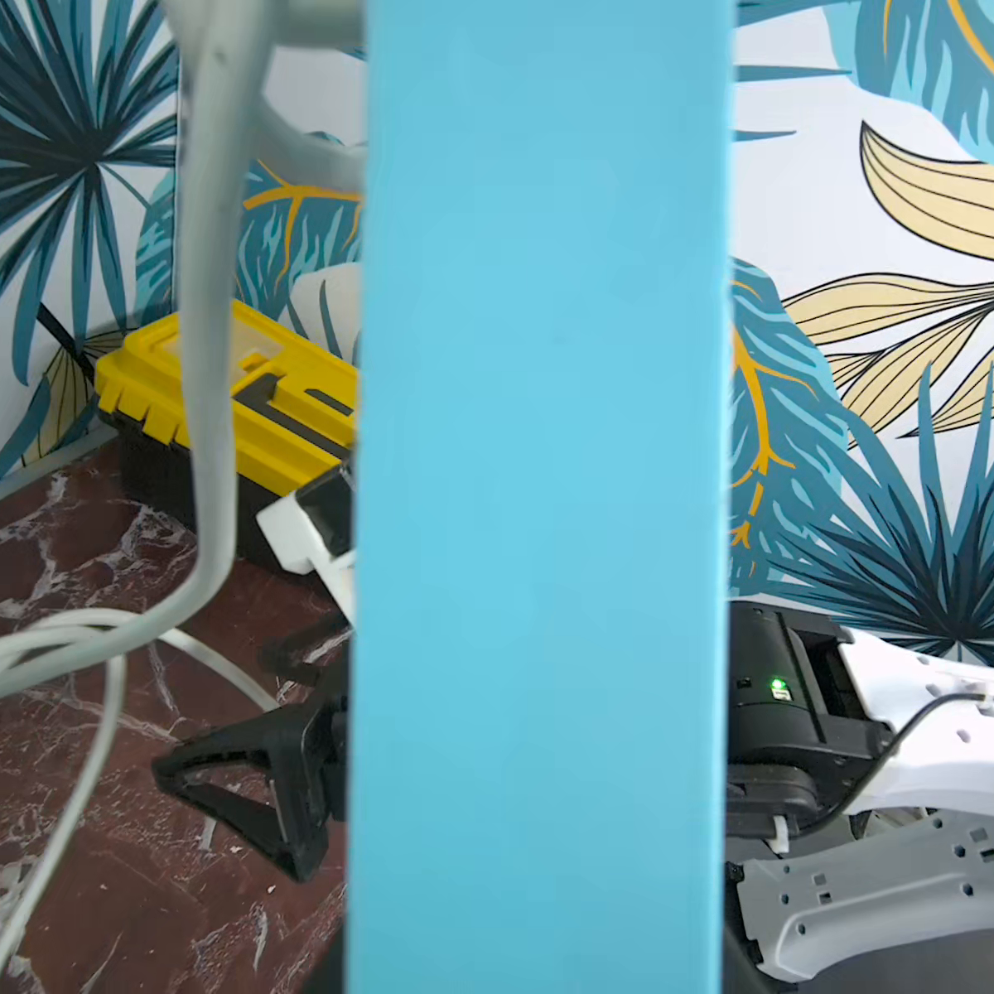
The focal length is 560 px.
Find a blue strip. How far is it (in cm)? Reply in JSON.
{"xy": [541, 446], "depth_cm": 5.2}
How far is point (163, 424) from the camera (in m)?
0.497
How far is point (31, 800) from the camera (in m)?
0.407
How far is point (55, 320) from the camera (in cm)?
54.5
